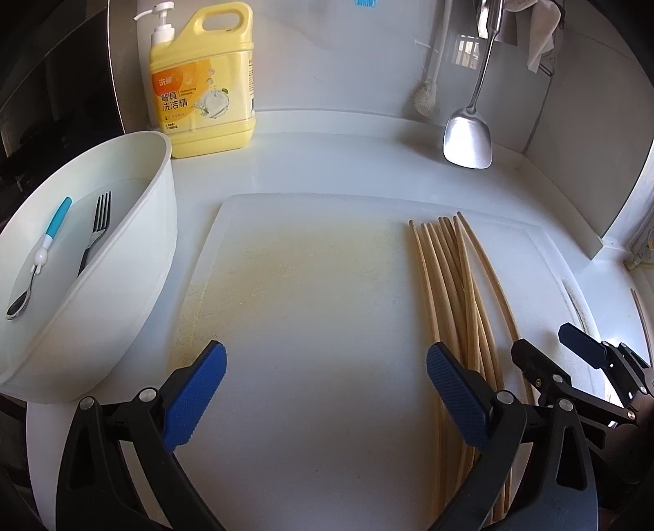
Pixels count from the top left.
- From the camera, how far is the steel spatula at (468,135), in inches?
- 11.3 in.
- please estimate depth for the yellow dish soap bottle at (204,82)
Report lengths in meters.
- 0.208 m.
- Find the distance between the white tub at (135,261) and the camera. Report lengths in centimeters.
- 10.7 cm.
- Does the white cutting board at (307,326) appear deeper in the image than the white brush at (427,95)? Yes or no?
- No.
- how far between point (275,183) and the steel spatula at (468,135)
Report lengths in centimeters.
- 28.9 cm.
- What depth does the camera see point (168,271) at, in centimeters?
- 16.0 cm.
